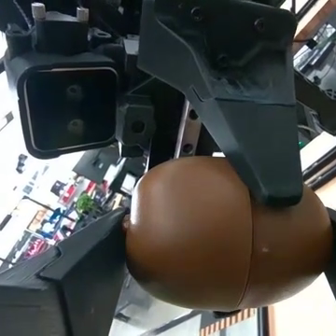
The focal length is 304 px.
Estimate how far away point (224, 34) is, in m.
0.112
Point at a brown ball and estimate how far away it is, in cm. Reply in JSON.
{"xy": [146, 257], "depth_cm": 8.3}
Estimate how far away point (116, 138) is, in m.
0.163
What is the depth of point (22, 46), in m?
0.132
